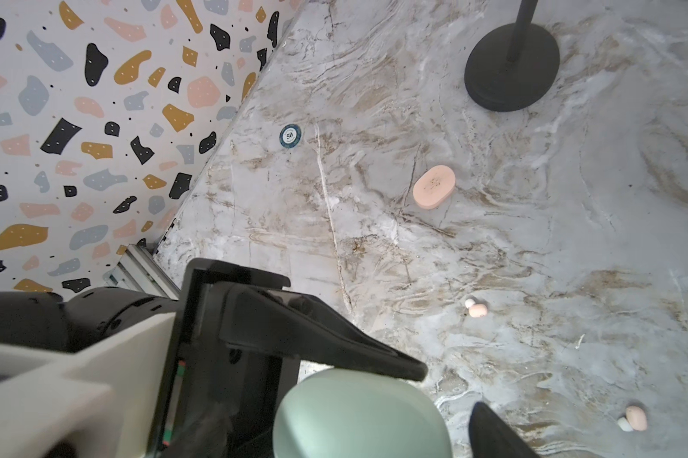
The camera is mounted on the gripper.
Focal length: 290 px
- How much more must the gripper move forward for its fingers to be level with the pink case at [434, 187]?
- 318 millimeters
- by how far is the mint case at [361, 441] above or below the gripper axis in the wrist cam image
- 5 millimeters down
- For the next grasp on the pink case at [434, 187], shift left or shift right?
- right
- Let me know the depth of the mint case at [361, 441].
- 93 millimeters
